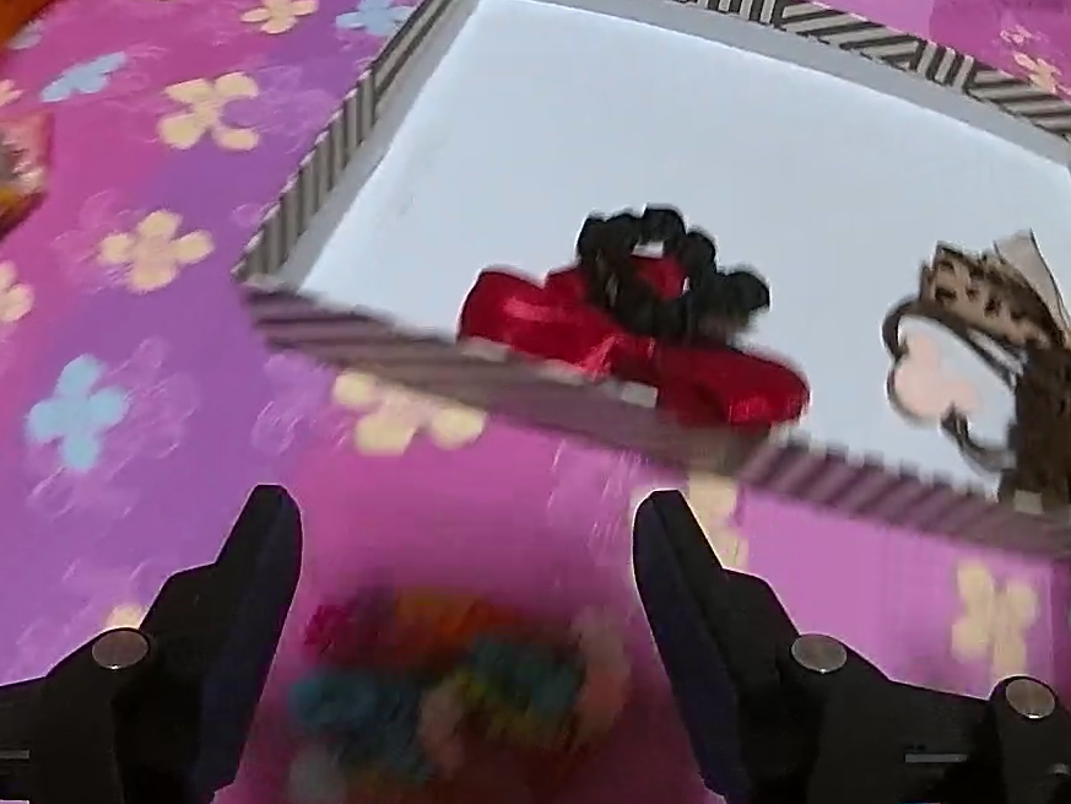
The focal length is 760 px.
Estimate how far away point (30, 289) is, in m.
0.25
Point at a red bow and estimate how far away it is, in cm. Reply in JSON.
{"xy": [708, 386], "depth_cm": 17.5}
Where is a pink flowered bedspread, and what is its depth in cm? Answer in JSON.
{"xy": [6, 480], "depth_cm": 20.8}
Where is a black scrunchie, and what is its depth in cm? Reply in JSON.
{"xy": [721, 297], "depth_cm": 21.4}
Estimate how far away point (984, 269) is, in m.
0.22
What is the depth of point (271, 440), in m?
0.22
